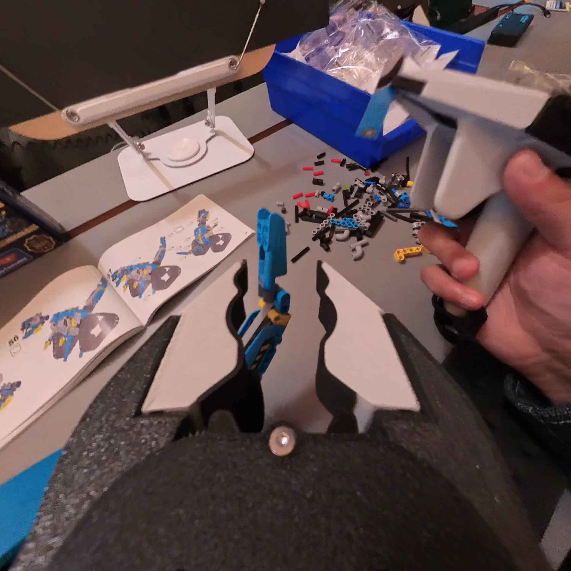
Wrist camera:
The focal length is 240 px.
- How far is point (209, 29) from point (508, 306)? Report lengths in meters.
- 0.410 m
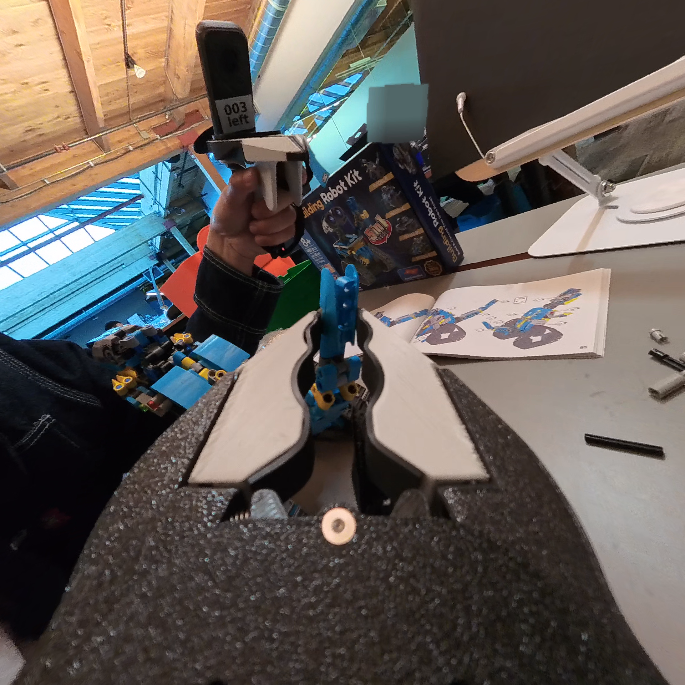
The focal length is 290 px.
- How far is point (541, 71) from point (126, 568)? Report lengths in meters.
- 0.416 m
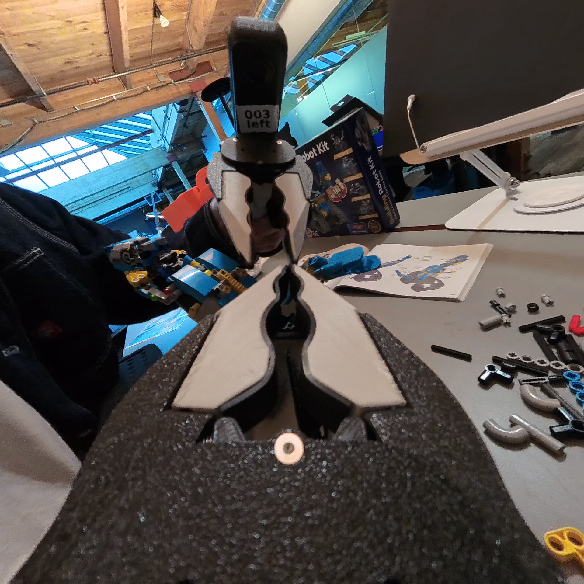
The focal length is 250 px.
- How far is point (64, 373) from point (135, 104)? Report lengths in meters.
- 5.983 m
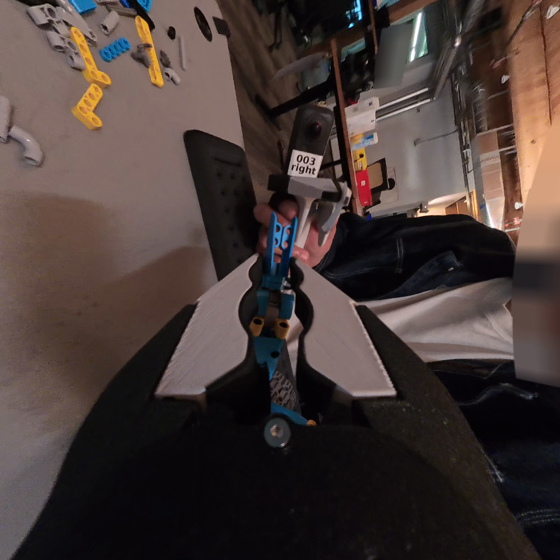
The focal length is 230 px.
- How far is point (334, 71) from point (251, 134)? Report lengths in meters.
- 0.796 m
